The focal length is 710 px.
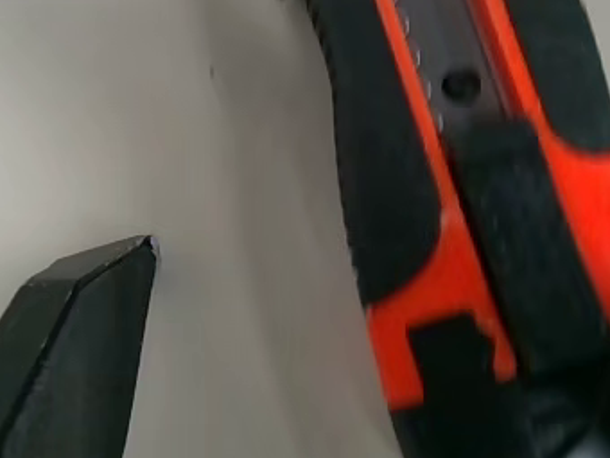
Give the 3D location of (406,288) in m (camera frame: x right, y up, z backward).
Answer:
(0.012, -0.007, -0.086)

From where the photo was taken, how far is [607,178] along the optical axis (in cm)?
8.5

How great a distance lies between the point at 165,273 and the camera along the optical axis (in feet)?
0.344

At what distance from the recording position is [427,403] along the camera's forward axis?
0.280ft

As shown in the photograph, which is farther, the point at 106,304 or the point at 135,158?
the point at 135,158

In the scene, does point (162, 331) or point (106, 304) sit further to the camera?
point (162, 331)

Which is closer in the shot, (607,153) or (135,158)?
(607,153)

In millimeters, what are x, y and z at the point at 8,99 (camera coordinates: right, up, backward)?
(-45, 20, -110)

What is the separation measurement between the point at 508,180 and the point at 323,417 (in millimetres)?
42

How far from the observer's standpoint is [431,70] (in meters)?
0.090

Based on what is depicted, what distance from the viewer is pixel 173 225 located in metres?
0.106

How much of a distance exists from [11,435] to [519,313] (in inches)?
2.20

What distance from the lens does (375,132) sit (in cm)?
9.0

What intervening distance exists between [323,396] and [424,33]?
51mm

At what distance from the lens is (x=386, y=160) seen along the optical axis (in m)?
0.089

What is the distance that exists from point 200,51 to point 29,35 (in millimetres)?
27

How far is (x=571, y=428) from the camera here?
0.275 feet

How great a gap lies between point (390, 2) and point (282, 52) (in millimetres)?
21

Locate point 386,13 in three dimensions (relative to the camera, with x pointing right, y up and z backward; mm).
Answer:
(11, 28, -92)

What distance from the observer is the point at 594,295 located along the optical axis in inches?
3.30
